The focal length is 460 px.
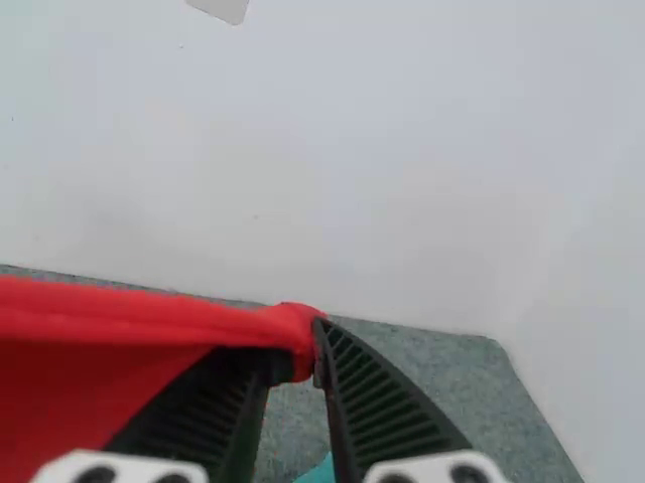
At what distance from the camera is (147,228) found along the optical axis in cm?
54.7

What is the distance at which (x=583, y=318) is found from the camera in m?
0.594

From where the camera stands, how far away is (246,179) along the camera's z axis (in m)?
0.525

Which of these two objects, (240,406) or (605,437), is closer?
(240,406)

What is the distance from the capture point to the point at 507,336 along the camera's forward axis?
700 mm

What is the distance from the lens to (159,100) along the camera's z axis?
45.4 cm

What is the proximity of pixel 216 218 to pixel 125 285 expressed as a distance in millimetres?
145

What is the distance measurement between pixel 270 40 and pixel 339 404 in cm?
41.2

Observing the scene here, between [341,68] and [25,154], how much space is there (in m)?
0.336

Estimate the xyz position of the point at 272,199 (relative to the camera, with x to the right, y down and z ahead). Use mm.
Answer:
(-54, -46, 545)

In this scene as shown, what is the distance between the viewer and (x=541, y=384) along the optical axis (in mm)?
615

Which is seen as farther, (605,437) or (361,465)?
(605,437)

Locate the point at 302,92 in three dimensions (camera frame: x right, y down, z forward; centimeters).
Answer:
(-1.5, -15.0, 47.0)

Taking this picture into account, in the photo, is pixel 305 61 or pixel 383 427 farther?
pixel 305 61

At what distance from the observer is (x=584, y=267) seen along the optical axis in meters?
0.600

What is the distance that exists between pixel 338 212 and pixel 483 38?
245 mm

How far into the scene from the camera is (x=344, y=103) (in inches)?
19.02
